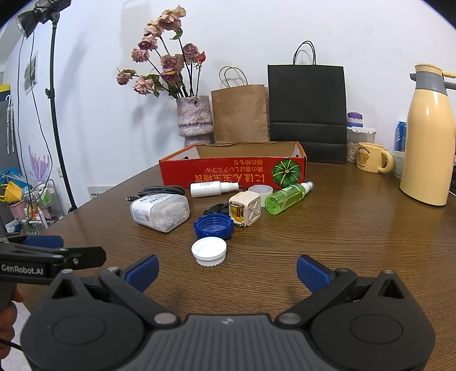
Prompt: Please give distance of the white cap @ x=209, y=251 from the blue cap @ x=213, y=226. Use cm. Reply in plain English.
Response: A string stretched from the white cap @ x=209, y=251 to the blue cap @ x=213, y=226 would measure 5.7 centimeters.

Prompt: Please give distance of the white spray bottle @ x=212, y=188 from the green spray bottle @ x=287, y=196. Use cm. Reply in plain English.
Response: A string stretched from the white spray bottle @ x=212, y=188 to the green spray bottle @ x=287, y=196 would measure 15.4 centimeters.

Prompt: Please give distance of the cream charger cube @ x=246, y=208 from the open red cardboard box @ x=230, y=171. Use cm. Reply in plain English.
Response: A string stretched from the cream charger cube @ x=246, y=208 to the open red cardboard box @ x=230, y=171 would measure 16.5 centimeters.

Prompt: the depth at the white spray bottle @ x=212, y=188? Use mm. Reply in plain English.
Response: Relative to the camera, the white spray bottle @ x=212, y=188 sits at a depth of 418 millimeters.

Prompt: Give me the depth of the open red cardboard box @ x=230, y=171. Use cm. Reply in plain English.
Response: The open red cardboard box @ x=230, y=171 sits 44.1 centimeters from the camera.

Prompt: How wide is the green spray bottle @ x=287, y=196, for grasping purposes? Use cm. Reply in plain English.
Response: Edge to edge, the green spray bottle @ x=287, y=196 spans 3.4 centimeters.

